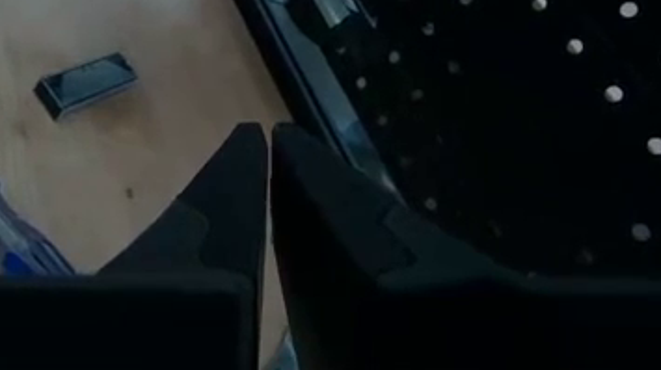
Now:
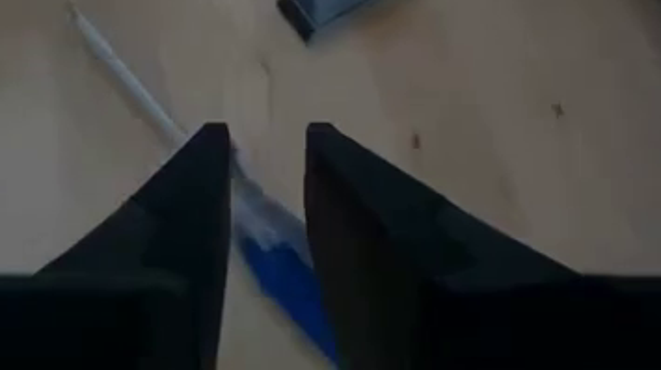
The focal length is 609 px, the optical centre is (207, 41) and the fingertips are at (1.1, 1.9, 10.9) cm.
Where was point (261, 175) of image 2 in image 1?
[16, 204]
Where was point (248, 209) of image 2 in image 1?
[5, 224]
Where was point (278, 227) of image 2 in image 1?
[25, 238]
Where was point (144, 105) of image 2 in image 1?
out of view
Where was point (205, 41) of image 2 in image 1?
out of view
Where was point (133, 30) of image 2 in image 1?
out of view
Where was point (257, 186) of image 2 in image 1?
[12, 210]
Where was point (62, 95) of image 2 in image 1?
out of view
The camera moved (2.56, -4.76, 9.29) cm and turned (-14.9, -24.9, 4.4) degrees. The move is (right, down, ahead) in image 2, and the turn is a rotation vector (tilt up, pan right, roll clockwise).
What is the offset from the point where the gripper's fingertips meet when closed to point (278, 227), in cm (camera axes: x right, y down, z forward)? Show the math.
In image 1: (25, 238)
Lens distortion: small
With the camera's turn undone = (25, 238) rotated by (14.9, 24.9, -4.4) degrees = (307, 70)
Parallax in y = 70 - 227 = -157 px
Pixels from centre = 70 - 41 = 29 px
Depth = (focal length * move down - pixels from centre * move ahead) / parallax = (609 * (-4.76) - 29 * 9.29) / (-157) = (-2898.84 - 269.41) / (-157) = -3168.25 / (-157) = 20.2 cm
Right of the camera = (x - centre x) * depth / focal length = (278 - 207) * 20.2 / 609 = 2.4 cm
Down from the camera = (y - centre y) * depth / focal length = (227 - 41) * 20.2 / 609 = 6.2 cm
Offset = (right, down, depth) - fingertips = (2.4, 6.2, 20.2) - (1.1, 1.9, 10.9) = (1.3, 4.3, 9.3) cm
Between the fingers? no
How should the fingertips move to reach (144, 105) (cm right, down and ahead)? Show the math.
In image 1: out of view, so can't triangulate
Depth ≈ 23.3 cm
Right of the camera = (x - centre x) * depth / focal length = (144 - 207) * 23.3 / 609 = -2.4 cm
Down from the camera = (y - centre y) * depth / focal length = (105 - 41) * 23.3 / 609 = 2.4 cm
Offset = (right, down, depth) - fingertips = (-2.4, 2.4, 23.3) - (1.1, 1.9, 10.9) = (-3.5, 0.5, 12.4) cm
Between the fingers? no
